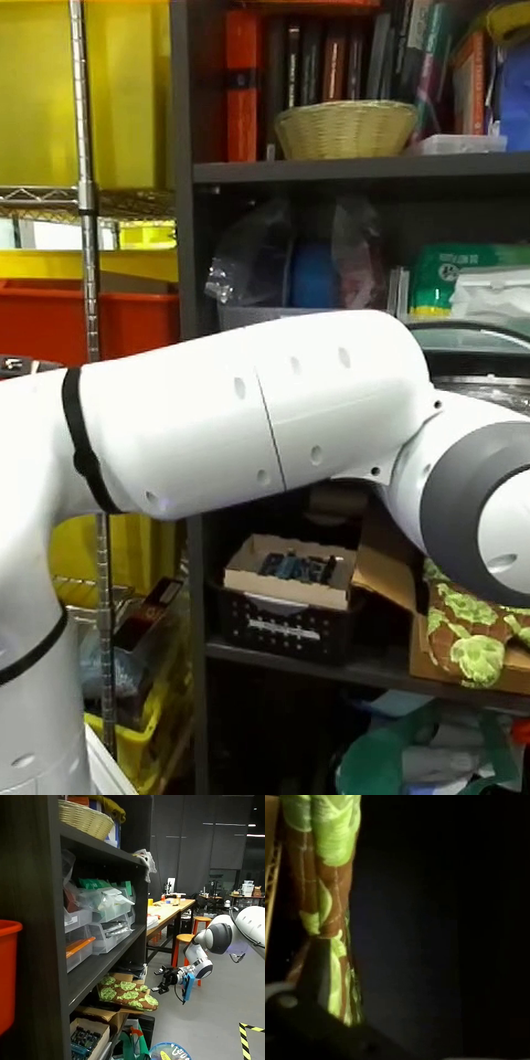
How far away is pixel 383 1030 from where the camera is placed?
2.116ft

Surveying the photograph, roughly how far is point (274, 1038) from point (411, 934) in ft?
1.938

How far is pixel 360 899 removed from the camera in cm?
70.6

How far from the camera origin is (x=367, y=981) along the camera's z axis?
663 mm

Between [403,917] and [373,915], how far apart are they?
47 mm

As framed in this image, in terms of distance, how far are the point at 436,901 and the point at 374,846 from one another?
137 mm

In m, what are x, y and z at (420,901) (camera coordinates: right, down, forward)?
(0.035, -0.042, 0.718)

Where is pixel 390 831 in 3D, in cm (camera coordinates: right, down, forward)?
(-1.3, -16.3, 75.5)

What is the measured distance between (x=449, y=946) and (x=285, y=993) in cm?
59.4

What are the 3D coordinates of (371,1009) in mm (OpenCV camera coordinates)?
(-37, 116, 651)

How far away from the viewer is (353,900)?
70.3 centimetres

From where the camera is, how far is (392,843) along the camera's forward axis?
747 millimetres

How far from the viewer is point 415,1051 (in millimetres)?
643

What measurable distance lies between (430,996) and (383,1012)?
0.242 feet

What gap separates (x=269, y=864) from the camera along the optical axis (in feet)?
0.841

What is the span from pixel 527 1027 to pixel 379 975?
260 millimetres

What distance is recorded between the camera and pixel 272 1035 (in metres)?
0.110

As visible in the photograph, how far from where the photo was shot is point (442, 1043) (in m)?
0.650
